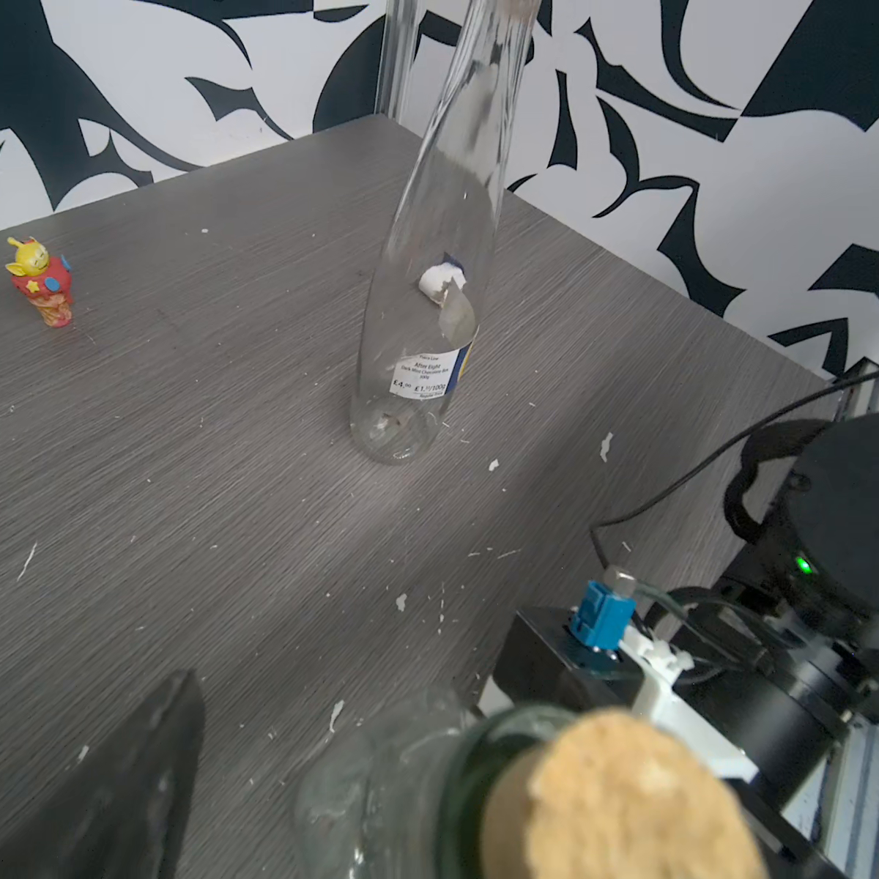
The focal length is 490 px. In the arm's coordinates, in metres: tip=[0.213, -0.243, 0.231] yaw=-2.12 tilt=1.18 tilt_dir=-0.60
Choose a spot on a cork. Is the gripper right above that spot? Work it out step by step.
Cork: at (620, 792)
Going straight down, the gripper lands at: (317, 809)
Gap right in the image ~ 0.034 m
Gap up in the image ~ -0.015 m, ignoring height (the point only appears above the landing spot because of the viewpoint)
Image right, in the arm's axes = (cos(yaw), sin(yaw)) = (cos(-2.12), sin(-2.12)) = (-0.522, -0.853)
Image up, in the arm's axes = (-sin(yaw), cos(yaw)) = (0.853, -0.522)
Move = gap right * image right + gap up * image up = 0.034 * (-0.522, -0.853) + (-0.015) * (0.853, -0.522) = (-0.031, -0.021) m
New position = tip + move = (0.213, -0.243) + (-0.031, -0.021) = (0.182, -0.264) m
Distance to move = sqrt((-0.031)**2 + (-0.021)**2) = 0.037 m
Lined up (within 0.02 m)? 0.037 >= 0.02, so no
